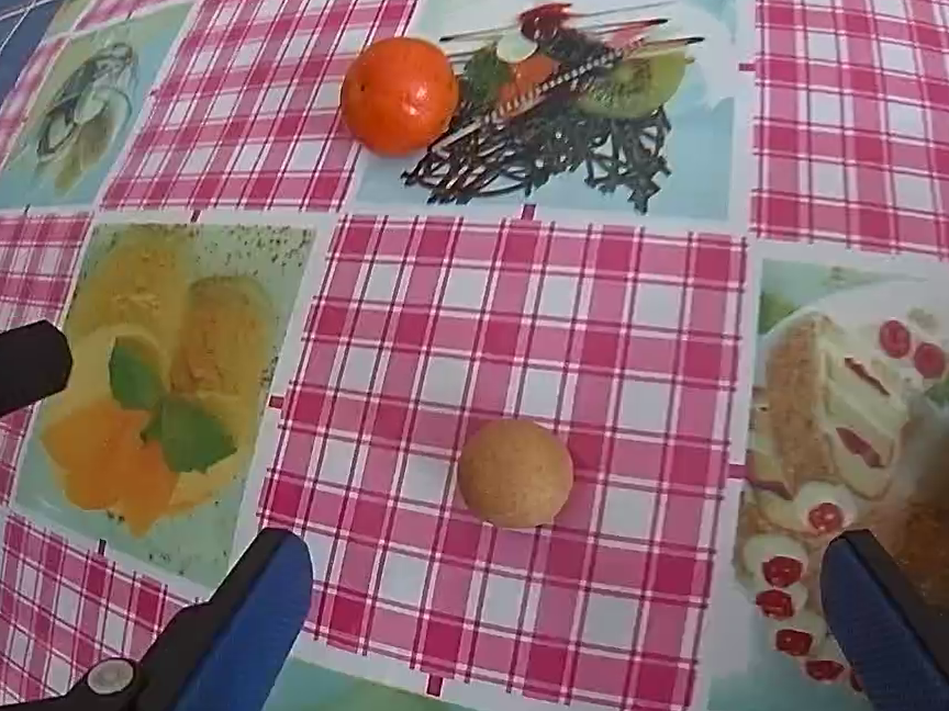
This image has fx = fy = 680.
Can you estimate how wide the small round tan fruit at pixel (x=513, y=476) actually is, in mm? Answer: From the image, the width of the small round tan fruit at pixel (x=513, y=476) is estimated at 26 millimeters.
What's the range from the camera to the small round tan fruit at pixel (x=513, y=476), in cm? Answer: In this image, the depth of the small round tan fruit at pixel (x=513, y=476) is roughly 14.4 centimeters.
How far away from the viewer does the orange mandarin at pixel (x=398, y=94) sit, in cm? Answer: In this image, the depth of the orange mandarin at pixel (x=398, y=94) is roughly 18.0 centimeters.
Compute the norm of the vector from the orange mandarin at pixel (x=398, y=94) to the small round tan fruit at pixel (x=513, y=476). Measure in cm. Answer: In the real scene, the orange mandarin at pixel (x=398, y=94) and the small round tan fruit at pixel (x=513, y=476) are separated by 11.3 centimeters, point to point.
